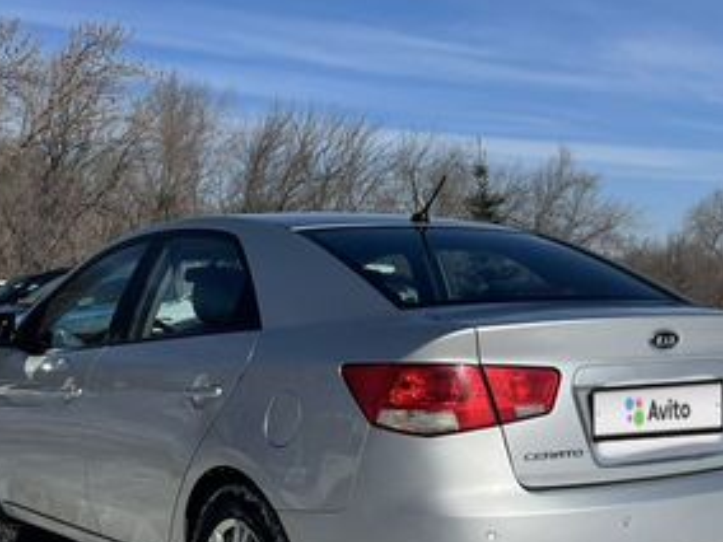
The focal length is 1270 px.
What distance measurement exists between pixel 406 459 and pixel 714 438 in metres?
1.02

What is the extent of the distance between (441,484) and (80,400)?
2.12 m

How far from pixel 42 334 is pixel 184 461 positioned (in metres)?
1.61

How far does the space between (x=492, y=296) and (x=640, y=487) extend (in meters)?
0.79

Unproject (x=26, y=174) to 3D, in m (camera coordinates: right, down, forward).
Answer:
(-12.23, -3.49, 47.25)

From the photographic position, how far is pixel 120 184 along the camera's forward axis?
48.7 m

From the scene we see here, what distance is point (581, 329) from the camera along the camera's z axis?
3.57 m

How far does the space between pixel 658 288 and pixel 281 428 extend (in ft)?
4.93

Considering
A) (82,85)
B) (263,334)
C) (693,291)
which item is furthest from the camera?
(693,291)

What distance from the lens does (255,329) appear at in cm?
412

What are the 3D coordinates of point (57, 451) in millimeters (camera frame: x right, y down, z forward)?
(-1242, 742, 5198)

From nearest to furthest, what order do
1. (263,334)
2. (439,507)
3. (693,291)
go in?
1. (439,507)
2. (263,334)
3. (693,291)

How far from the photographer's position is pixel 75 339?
5.29 meters

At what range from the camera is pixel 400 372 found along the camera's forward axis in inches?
137

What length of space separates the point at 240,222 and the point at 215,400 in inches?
29.5

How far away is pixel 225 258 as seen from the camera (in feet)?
14.8

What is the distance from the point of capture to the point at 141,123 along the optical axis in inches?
1924

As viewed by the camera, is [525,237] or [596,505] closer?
[596,505]

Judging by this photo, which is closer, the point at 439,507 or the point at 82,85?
the point at 439,507

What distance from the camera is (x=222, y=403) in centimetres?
408

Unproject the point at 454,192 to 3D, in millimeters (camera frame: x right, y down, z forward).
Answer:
(4078, -3418, 55709)

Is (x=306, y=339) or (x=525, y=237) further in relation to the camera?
(x=525, y=237)

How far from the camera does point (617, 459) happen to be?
3.57 meters
